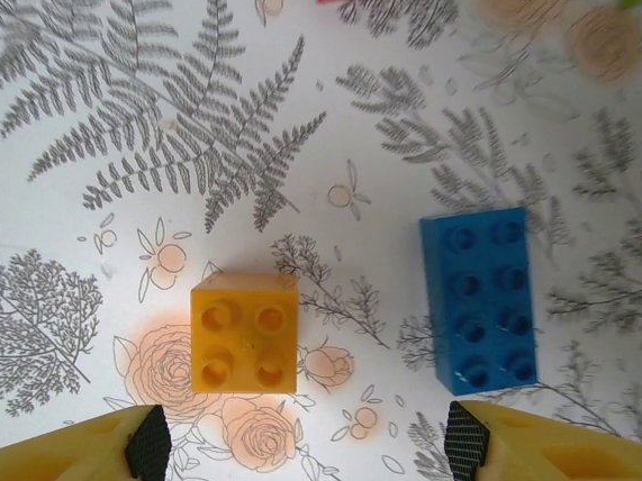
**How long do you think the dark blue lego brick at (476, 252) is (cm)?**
I'd put the dark blue lego brick at (476, 252) at 6.1 cm.

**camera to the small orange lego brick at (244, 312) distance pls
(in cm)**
Roughly 12.7 cm from the viewpoint.

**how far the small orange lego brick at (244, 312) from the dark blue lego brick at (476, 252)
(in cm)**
It's about 8.1 cm.

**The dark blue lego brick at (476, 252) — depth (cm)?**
The dark blue lego brick at (476, 252) sits about 14.9 cm away.

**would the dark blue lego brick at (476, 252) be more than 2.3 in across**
nope

